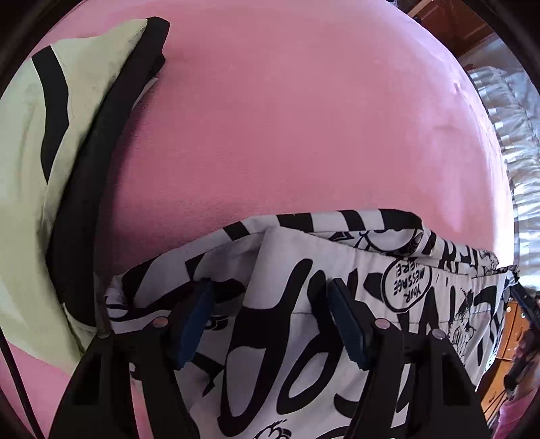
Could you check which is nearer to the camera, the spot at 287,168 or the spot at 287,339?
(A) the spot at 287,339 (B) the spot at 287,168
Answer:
A
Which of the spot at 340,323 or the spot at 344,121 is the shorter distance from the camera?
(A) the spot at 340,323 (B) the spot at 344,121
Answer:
A
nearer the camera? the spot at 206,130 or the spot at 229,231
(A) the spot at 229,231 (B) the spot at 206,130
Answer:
A
